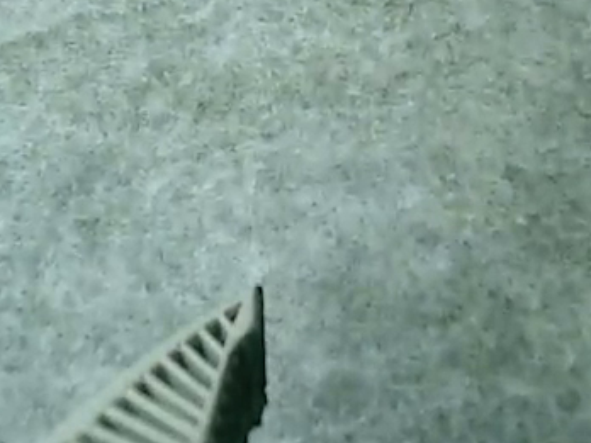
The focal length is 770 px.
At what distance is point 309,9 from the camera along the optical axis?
156 millimetres

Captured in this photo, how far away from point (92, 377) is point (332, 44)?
0.077 meters

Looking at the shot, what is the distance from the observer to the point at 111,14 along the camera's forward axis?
6.20 inches

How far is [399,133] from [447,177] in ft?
0.042

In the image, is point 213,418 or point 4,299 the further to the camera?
point 4,299

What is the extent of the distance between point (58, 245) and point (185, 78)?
40 millimetres

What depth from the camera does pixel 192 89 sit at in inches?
6.03

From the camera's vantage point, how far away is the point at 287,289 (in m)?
0.141

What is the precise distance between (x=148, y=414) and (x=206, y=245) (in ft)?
0.171

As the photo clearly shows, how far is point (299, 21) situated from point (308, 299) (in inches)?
2.24

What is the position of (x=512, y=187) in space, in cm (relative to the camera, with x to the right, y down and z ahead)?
(4.1, -0.6, 14.4)

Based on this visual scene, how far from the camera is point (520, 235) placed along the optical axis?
14.2 centimetres

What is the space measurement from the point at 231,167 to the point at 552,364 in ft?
0.225

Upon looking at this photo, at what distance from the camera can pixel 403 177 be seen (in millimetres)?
146

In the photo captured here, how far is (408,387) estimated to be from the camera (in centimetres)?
13.5

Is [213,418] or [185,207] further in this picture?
[185,207]

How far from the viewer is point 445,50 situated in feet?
0.500

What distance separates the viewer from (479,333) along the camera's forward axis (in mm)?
137

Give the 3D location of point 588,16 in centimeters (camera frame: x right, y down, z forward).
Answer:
(6.0, -4.2, 15.2)

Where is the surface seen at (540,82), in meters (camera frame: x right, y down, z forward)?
(0.049, -0.028, 0.150)

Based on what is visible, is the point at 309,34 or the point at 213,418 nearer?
the point at 213,418
